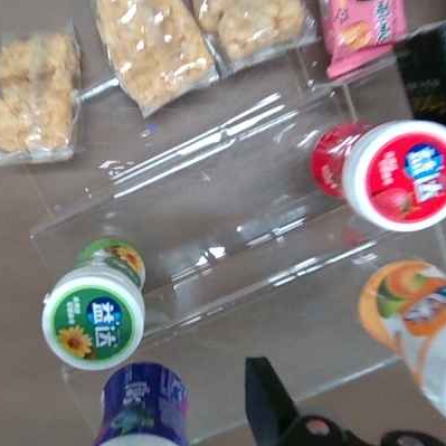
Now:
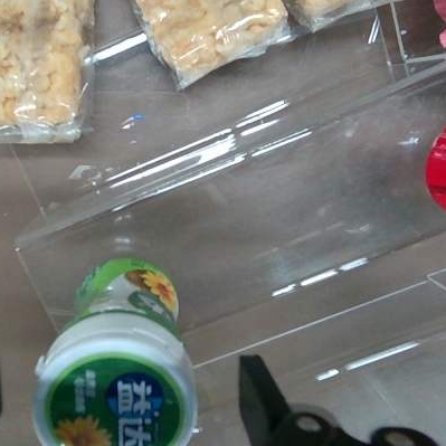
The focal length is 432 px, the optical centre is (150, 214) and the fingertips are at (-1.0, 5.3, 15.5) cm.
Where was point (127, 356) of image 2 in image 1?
[97, 287]
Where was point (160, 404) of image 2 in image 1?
[119, 316]
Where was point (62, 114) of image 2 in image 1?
[58, 141]
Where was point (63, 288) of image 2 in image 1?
[64, 263]
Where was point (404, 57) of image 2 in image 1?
[309, 84]
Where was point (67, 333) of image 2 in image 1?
[62, 279]
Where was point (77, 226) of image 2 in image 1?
[73, 218]
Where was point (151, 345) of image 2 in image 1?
[113, 281]
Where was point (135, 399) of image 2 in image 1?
[104, 314]
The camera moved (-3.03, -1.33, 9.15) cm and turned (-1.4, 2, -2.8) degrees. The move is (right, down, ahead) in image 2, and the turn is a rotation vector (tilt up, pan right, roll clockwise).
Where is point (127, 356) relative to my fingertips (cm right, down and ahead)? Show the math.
In image 1: (97, 287)
Lens distortion: small
With the camera's turn undone = (97, 287) rotated by (1.4, -2, 2.8) degrees = (79, 273)
Shift in y = 273 - 356 = -83 px
Pixels from centre = 273 - 214 = 59 px
Depth = (focal length × move down - pixels from centre × move ahead) / shift = (432 × (-1.33) - 59 × 9.15) / (-83) = (-574.56 - 539.85) / (-83) = -1114.41 / (-83) = 13.4 cm
Right of the camera = (x - centre x) × depth / focal length = (127 - 150) × 13.4 / 432 = -0.7 cm
Down from the camera = (y - centre y) × depth / focal length = (356 - 214) × 13.4 / 432 = 4.4 cm
Offset = (right, down, depth) - fingertips = (-0.7, 4.4, 13.4) - (-1.0, 5.3, 15.5) = (0.3, -0.9, -2.1) cm
Between the fingers? maybe
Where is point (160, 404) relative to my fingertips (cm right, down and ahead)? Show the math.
In image 1: (119, 316)
Lens distortion: small
With the camera's turn undone = (119, 316) rotated by (1.4, -2, 2.8) degrees = (99, 303)
Shift in y = 303 - 404 = -101 px
Pixels from centre = 303 - 214 = 89 px
Depth = (focal length × move down - pixels from centre × move ahead) / shift = (432 × (-1.33) - 89 × 9.15) / (-101) = (-574.56 - 814.35) / (-101) = -1388.91 / (-101) = 13.8 cm
Right of the camera = (x - centre x) × depth / focal length = (160 - 150) × 13.8 / 432 = 0.3 cm
Down from the camera = (y - centre y) × depth / focal length = (404 - 214) × 13.8 / 432 = 6.1 cm
Offset = (right, down, depth) - fingertips = (0.3, 6.1, 13.8) - (-1.0, 5.3, 15.5) = (1.3, 0.8, -1.7) cm
Between the fingers? yes
